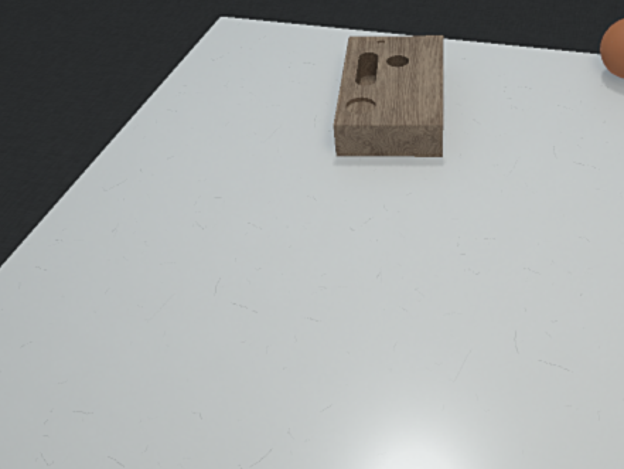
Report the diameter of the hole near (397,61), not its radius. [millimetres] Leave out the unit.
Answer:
25
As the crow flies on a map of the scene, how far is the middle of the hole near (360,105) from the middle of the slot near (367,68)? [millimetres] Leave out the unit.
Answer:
72
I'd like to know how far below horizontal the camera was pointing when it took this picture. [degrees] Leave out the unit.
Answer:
42
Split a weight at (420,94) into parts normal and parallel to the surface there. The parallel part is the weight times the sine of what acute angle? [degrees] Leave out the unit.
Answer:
0
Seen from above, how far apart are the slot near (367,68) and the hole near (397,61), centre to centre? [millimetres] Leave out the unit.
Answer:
36
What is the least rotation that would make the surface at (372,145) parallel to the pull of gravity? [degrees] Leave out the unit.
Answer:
0
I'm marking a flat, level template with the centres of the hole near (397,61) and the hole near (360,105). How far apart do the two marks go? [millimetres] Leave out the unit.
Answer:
93
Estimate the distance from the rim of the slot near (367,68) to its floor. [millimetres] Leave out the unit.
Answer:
30
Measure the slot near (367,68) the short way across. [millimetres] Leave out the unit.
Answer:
22
